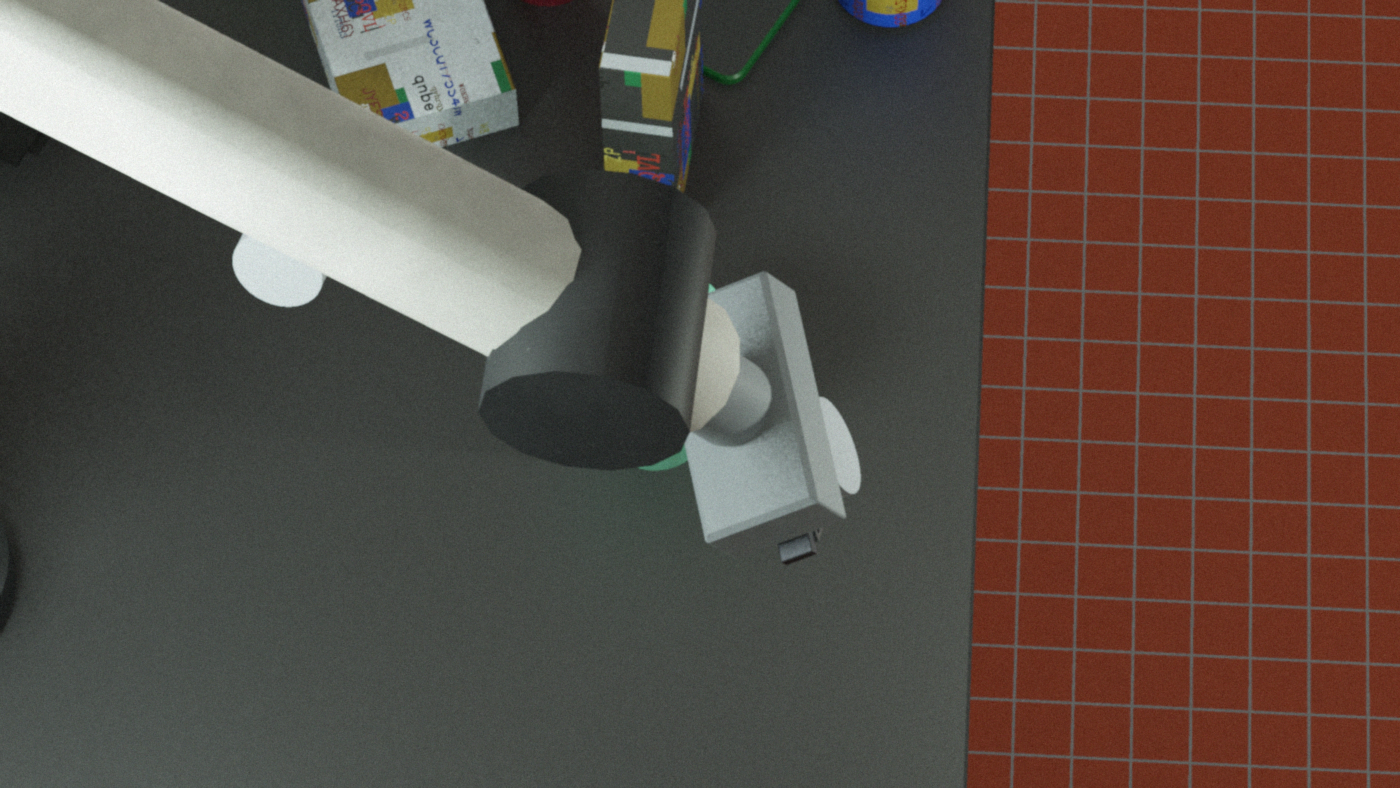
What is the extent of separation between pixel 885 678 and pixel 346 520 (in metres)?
0.30

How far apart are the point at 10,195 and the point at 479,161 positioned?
10.26 inches

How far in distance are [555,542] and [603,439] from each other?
1.580ft

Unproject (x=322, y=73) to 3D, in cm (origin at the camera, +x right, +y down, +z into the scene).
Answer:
(-21.2, -18.0, 266.5)

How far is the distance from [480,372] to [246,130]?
0.62m

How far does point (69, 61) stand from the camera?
1.94 metres

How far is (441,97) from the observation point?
261.0 cm

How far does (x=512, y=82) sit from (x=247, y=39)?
0.17 meters

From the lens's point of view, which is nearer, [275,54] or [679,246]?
[679,246]

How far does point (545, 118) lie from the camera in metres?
2.65

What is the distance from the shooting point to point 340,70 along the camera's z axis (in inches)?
103.09

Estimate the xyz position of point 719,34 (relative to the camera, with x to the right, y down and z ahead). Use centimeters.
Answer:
(1.1, -20.2, 266.3)

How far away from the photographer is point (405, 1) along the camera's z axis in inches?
103.89

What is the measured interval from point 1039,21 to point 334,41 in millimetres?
1191

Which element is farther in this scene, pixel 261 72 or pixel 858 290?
pixel 858 290

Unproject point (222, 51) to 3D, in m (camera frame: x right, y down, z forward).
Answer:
(-0.199, -0.142, 1.973)

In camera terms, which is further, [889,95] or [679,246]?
[889,95]

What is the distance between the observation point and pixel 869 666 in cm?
249.2

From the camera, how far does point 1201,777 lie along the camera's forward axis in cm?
342.1

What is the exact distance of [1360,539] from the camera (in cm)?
350.7

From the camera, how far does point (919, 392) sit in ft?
8.42
